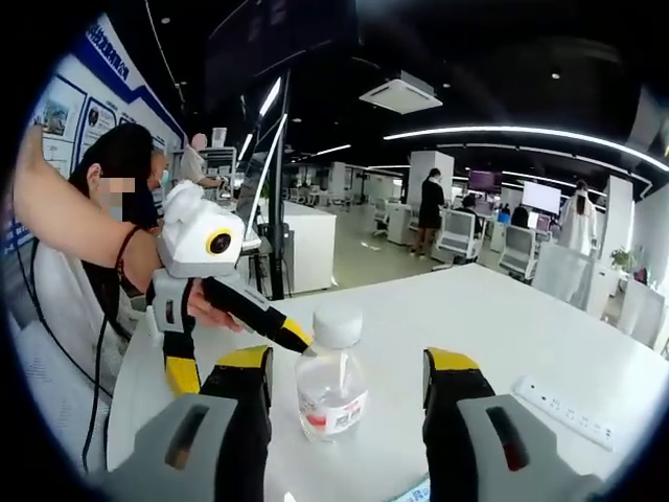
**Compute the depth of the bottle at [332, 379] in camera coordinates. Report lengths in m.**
roughly 0.13 m

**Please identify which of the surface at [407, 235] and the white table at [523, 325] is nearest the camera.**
the white table at [523, 325]

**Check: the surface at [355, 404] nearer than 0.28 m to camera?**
yes

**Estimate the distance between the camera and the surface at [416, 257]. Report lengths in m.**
roughly 3.46 m

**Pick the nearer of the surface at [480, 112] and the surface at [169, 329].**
the surface at [169, 329]

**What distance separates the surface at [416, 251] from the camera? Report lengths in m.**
roughly 3.51 m

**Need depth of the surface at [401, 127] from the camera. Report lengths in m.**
roughly 4.23 m

